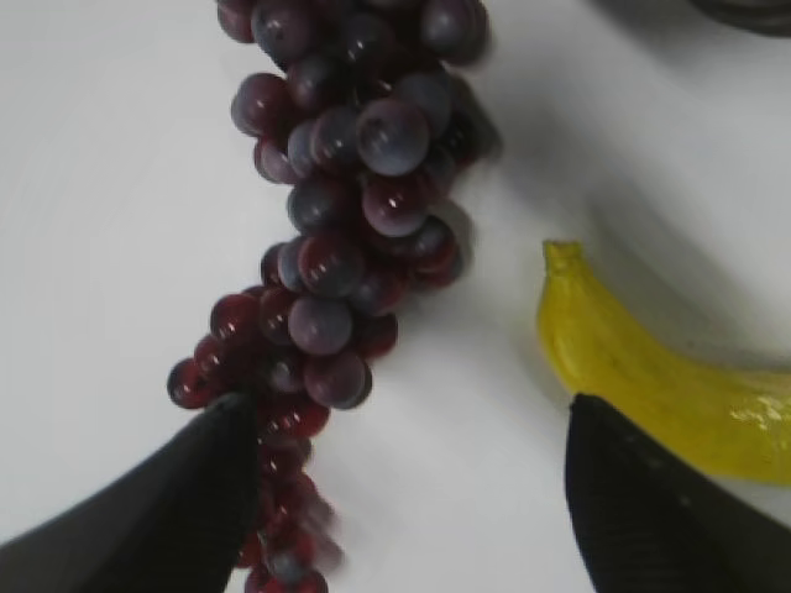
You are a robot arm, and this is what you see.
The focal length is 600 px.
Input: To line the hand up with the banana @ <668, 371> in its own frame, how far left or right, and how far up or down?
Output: 3.3 inches right, 1.0 inches down
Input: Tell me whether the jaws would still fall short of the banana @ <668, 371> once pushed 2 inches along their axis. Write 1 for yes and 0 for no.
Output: 1
